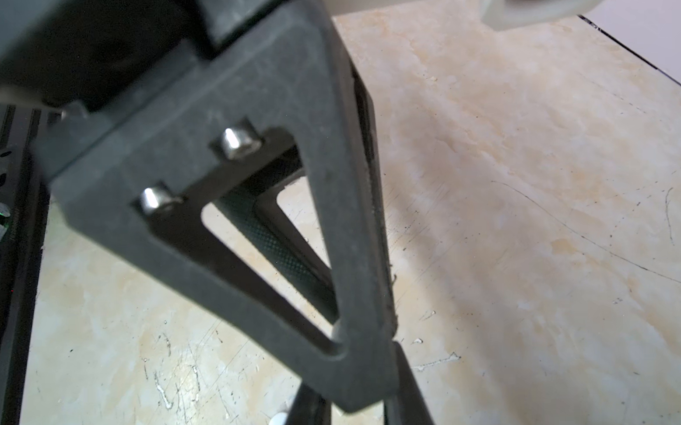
<question>Estimate the camera's range to the spot at (353, 389).
A: 4 centimetres
B: 7 centimetres
C: 2 centimetres</question>
<answer>B</answer>
<question>Which is the far one, the spot at (660, 149) or the spot at (135, 402)?
A: the spot at (135, 402)
B: the spot at (660, 149)</question>
<answer>B</answer>
<question>What's the distance from my viewpoint to the spot at (602, 32)?
A: 40 centimetres
B: 22 centimetres</question>
<answer>A</answer>
<question>Depth to the spot at (507, 154), please.
A: 20 centimetres
B: 30 centimetres
C: 14 centimetres</question>
<answer>B</answer>
<question>For this image, determine the depth of the spot at (50, 366).
A: 24 centimetres
B: 48 centimetres</question>
<answer>A</answer>
<question>The spot at (74, 188) and the spot at (50, 366): distance?
A: 27 centimetres
B: 16 centimetres</question>
<answer>A</answer>
